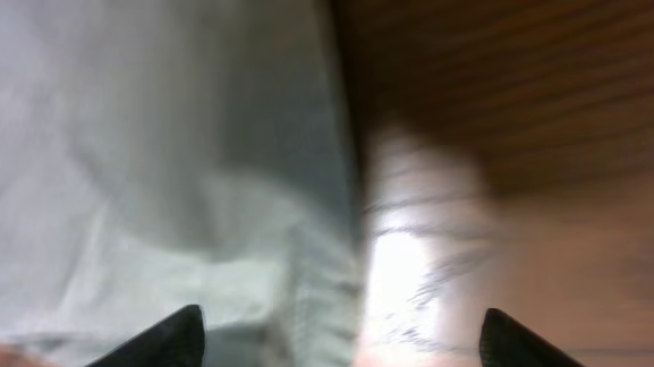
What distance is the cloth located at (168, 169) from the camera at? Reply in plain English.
139 mm.

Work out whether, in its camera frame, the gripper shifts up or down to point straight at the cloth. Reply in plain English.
I'd say up.

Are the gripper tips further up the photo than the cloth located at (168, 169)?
No.

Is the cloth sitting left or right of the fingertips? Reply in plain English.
Left, no doubt.

